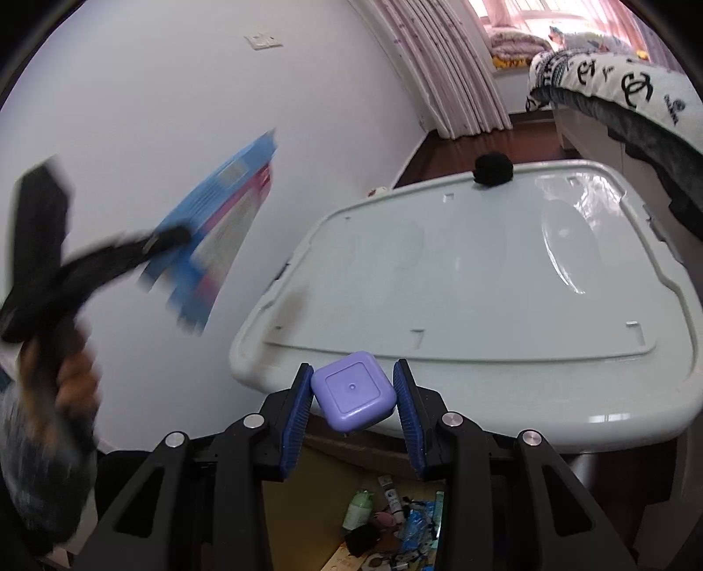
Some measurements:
Input: Suppose the lid gets nudged to the left in the picture; would it end up more centred?
Output: yes
Input: Reading the photo as a north-up map, which of the lid or the black fuzzy ball would you reach first when walking in from its northern edge?
Output: the black fuzzy ball
